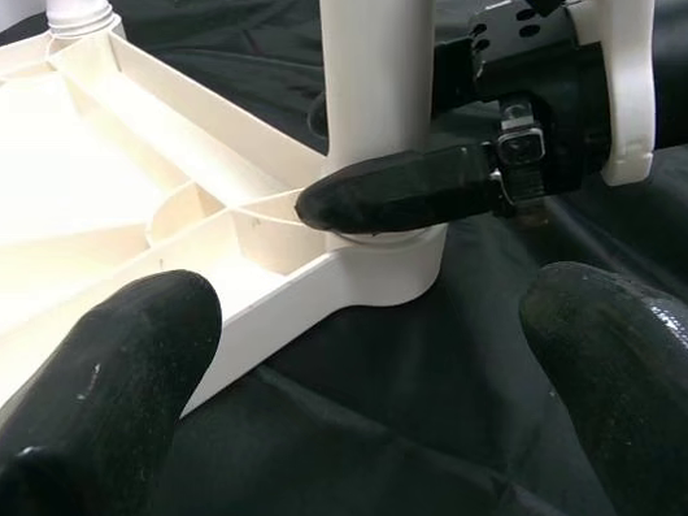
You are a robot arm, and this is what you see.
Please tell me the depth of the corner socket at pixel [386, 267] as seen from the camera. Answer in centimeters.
19.6cm.
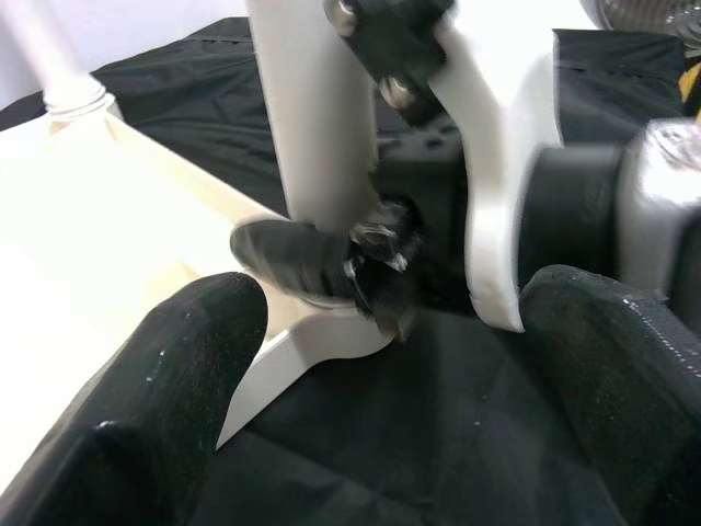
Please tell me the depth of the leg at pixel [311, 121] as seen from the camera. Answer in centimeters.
12.9cm.
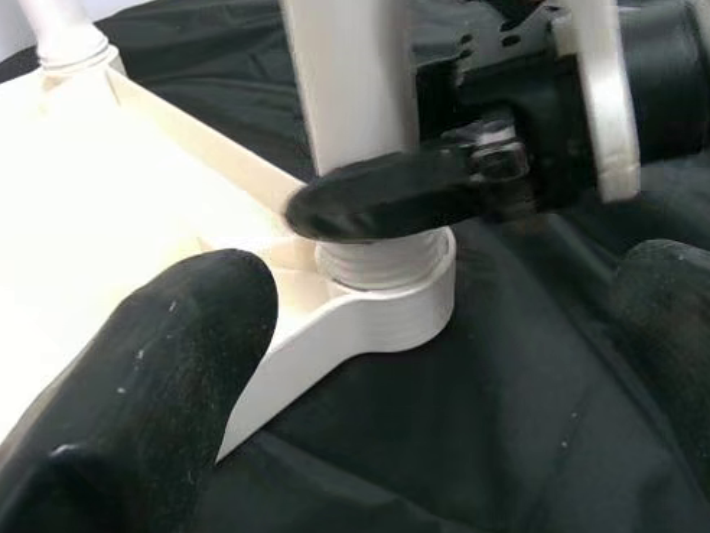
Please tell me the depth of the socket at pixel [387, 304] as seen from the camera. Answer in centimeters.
19.8cm.
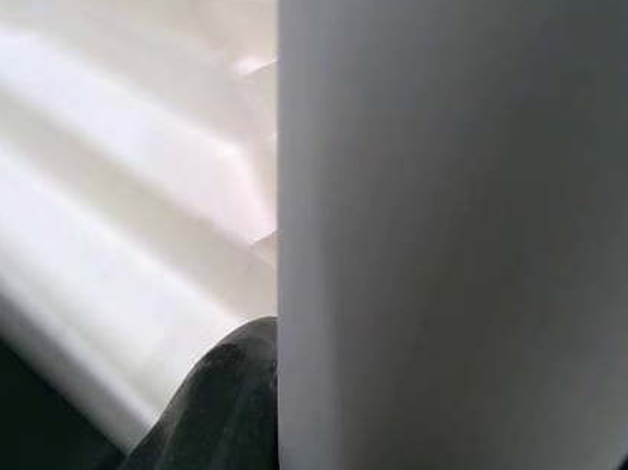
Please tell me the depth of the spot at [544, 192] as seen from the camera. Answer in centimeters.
5.3cm.
